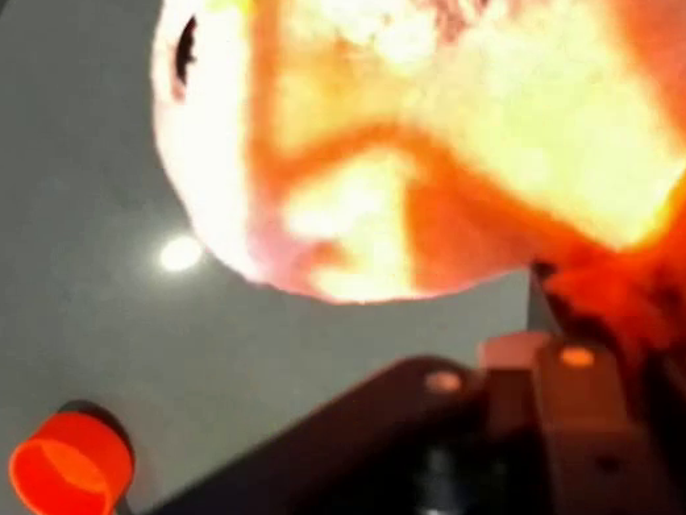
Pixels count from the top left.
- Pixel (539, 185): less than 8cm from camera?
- Nope.
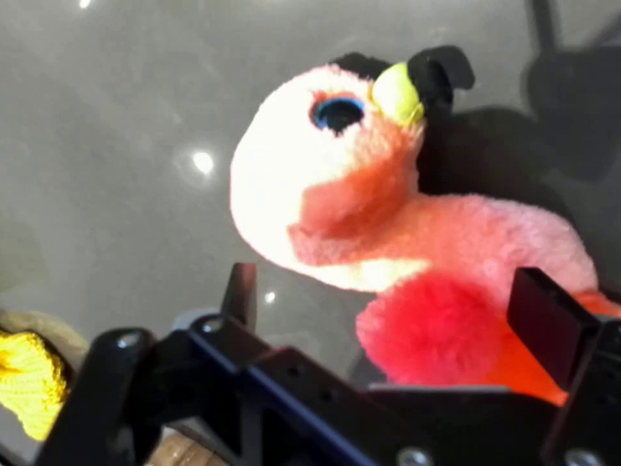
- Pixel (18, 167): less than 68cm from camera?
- Yep.
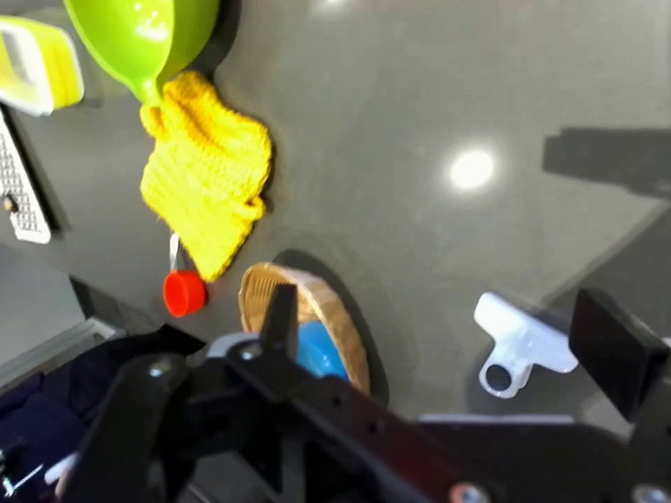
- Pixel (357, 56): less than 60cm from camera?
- Yep.
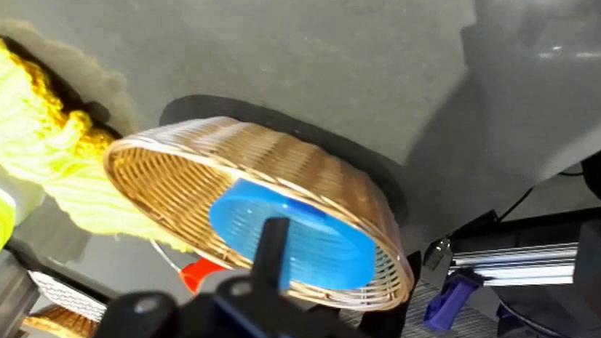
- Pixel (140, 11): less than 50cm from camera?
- Yep.
